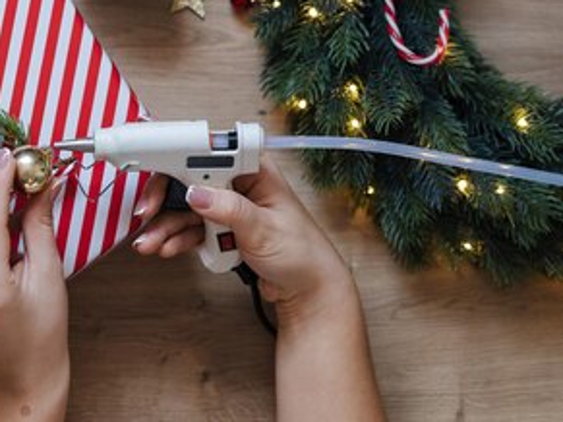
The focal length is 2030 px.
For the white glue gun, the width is 0.11 m.
